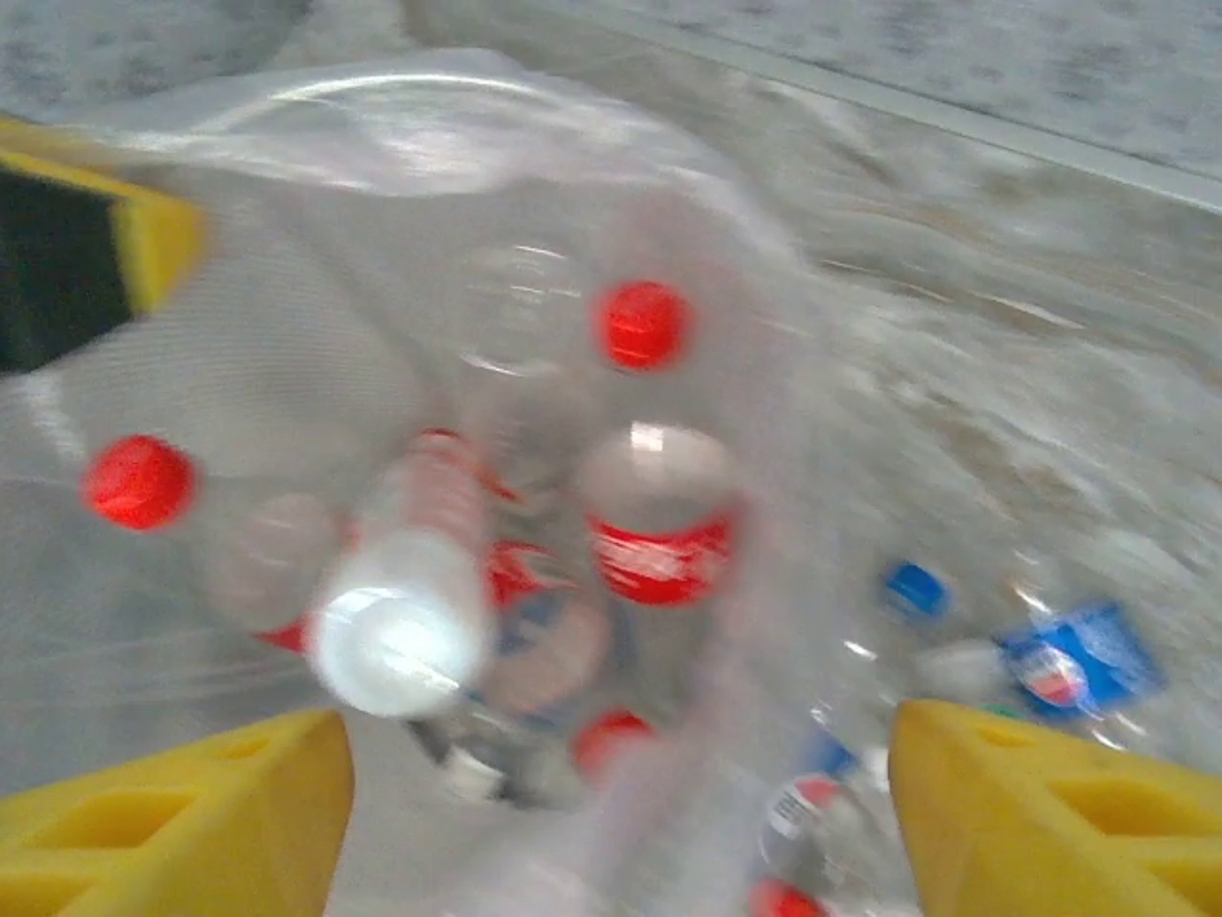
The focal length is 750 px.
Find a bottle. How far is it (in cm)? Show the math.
Pixel: (401, 631)
Opposite edges: (353, 545), (491, 614)
Apparent size = sqrt((491 - 353)**2 + (614 - 545)**2) = 154 px
True size ~ 5.1 cm
Distance from the camera = focal length * true size / apparent size = 750 * 5.1 / 154 = 24.8 cm
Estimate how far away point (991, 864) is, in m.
0.071
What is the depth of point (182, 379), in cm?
27.6
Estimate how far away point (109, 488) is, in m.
0.236
